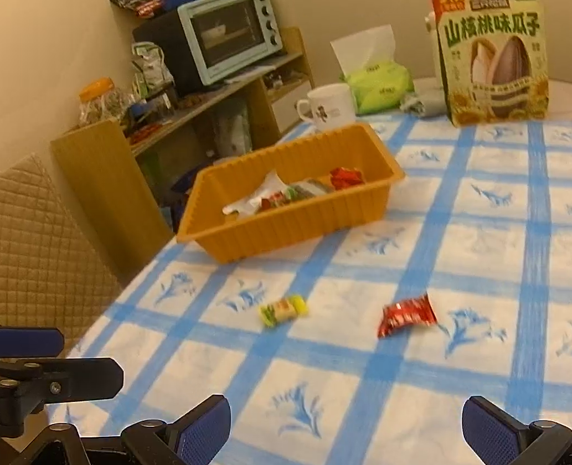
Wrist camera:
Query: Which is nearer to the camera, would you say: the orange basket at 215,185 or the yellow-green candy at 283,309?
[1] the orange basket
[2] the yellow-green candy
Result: [2] the yellow-green candy
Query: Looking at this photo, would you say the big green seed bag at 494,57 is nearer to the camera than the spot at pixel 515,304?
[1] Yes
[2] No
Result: [2] No
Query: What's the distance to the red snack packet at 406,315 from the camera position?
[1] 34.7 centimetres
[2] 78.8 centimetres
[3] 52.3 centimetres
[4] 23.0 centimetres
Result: [1] 34.7 centimetres
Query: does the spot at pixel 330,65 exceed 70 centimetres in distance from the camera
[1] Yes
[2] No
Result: [1] Yes
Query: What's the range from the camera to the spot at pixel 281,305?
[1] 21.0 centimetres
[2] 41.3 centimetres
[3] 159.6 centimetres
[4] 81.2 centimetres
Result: [2] 41.3 centimetres
